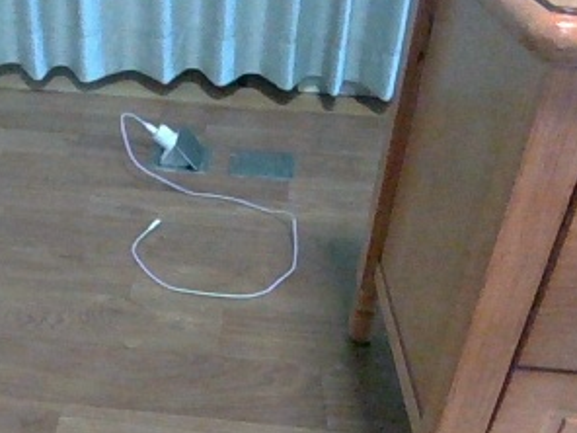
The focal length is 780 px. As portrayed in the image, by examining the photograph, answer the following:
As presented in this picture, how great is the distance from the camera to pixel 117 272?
1108 mm

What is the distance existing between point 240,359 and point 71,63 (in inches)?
39.71

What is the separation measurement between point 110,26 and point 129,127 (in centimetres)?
26.8

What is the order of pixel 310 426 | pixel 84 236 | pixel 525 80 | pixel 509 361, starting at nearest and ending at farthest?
pixel 525 80, pixel 509 361, pixel 310 426, pixel 84 236

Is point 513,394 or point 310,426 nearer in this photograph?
point 513,394

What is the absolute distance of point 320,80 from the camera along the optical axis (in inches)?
71.16

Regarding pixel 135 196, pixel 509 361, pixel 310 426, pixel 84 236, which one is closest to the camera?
pixel 509 361

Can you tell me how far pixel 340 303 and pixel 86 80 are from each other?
0.905 metres

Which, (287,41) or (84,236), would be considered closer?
(84,236)

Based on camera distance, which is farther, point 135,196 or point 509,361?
point 135,196

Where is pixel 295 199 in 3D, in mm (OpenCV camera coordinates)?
(9, -27, 1373)

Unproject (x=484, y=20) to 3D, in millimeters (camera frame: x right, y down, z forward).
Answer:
(138, -140, 606)

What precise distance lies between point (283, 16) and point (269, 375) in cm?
97.5

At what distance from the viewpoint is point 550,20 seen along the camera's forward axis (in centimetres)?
45.5

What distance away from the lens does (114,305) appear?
1.035m

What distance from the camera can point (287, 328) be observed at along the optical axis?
1.040m

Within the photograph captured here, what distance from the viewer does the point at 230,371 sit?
94.8 cm

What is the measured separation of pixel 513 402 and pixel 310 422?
1.107 ft

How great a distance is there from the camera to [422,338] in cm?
71.9

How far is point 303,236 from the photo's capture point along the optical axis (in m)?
1.263

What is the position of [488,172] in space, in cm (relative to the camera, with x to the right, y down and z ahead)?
(13.4, -2.9, 56.5)

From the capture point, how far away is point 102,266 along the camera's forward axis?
1.119 metres

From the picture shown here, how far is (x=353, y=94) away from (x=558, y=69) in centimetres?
137.8
